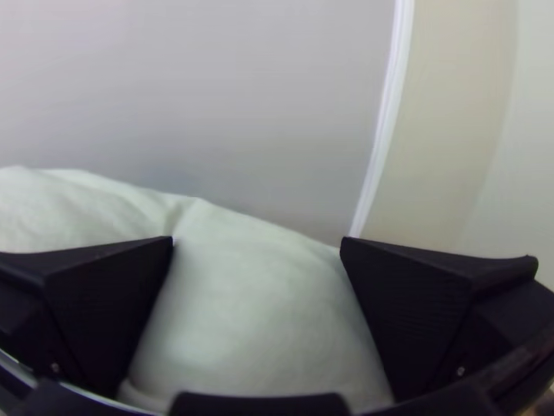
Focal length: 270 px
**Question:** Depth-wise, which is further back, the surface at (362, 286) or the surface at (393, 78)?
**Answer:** Between the surface at (362, 286) and the surface at (393, 78), the object deeper in the scene is the surface at (393, 78).

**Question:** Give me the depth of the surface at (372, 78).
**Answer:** The range from the camera to the surface at (372, 78) is 37.6 cm.

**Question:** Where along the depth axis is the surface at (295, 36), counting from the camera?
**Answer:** The image puts the surface at (295, 36) at a depth of 29.0 cm.

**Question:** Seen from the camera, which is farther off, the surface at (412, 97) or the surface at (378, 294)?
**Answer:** Of the surface at (412, 97) and the surface at (378, 294), the one farther from the camera is the surface at (412, 97).

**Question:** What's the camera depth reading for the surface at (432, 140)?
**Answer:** Measured from the camera, the surface at (432, 140) is 42.6 cm away.

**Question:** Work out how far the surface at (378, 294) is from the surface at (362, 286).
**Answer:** Between the surface at (378, 294) and the surface at (362, 286), the distance is 1.1 cm.

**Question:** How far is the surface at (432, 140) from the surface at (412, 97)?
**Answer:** distance from the surface at (432, 140) to the surface at (412, 97) is roughly 9.2 cm

